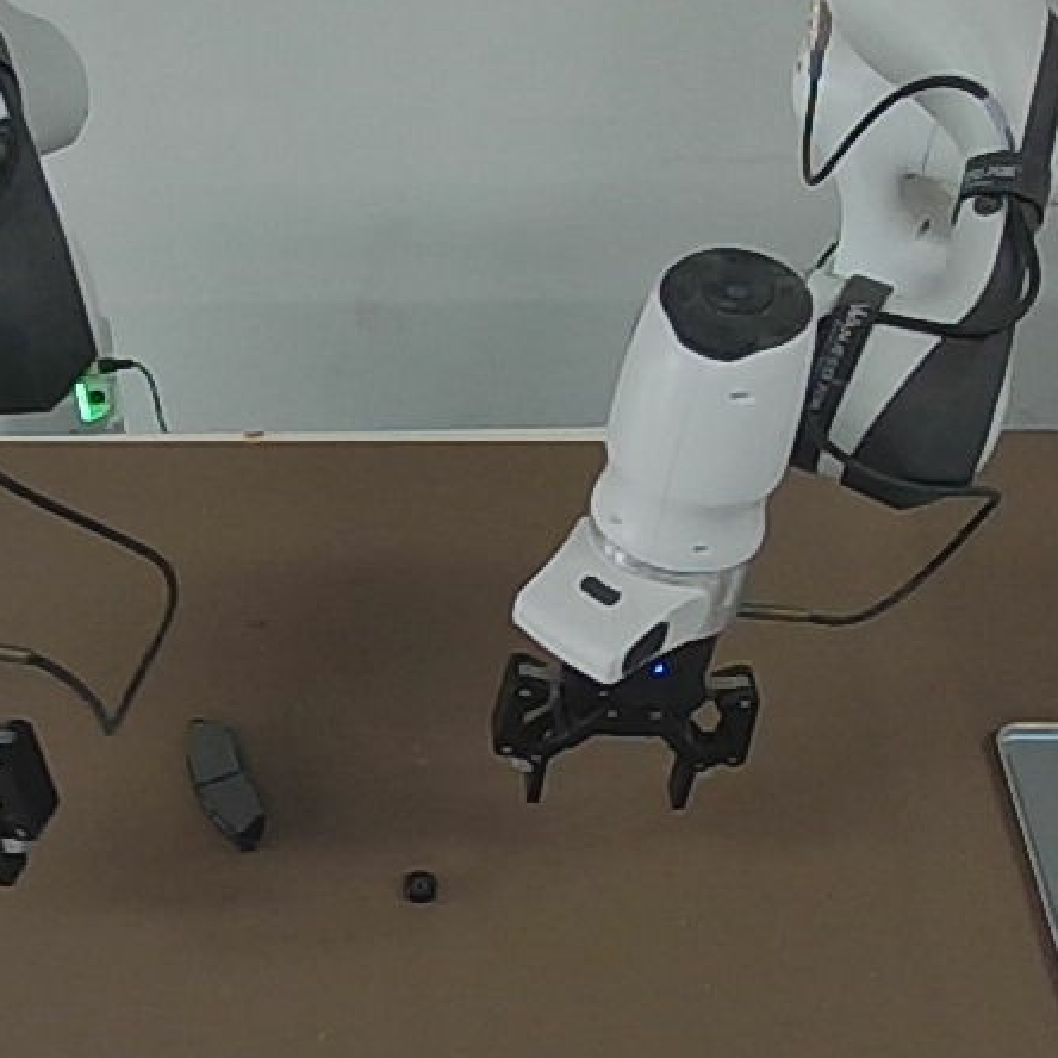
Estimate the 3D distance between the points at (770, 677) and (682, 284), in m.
0.504
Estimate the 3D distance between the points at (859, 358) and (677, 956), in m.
0.425
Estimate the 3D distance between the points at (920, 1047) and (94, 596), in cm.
68.4
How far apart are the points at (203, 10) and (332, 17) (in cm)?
13.9
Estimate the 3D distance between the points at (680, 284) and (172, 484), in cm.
65.5
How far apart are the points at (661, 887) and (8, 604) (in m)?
0.544
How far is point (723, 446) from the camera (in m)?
0.657
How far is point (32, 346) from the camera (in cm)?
65.1
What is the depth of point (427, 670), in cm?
110.2
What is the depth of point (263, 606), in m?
1.136
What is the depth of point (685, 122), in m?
1.709
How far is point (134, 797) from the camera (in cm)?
102.9
